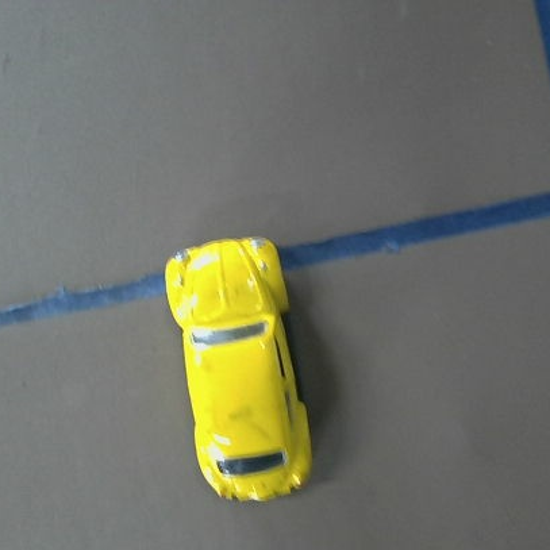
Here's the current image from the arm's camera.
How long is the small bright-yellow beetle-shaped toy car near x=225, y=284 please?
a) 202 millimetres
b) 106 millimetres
b) 106 millimetres

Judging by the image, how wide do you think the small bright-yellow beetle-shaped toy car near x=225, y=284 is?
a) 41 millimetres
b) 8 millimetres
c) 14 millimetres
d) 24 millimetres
a) 41 millimetres

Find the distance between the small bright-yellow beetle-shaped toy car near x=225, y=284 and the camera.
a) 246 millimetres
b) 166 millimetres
a) 246 millimetres

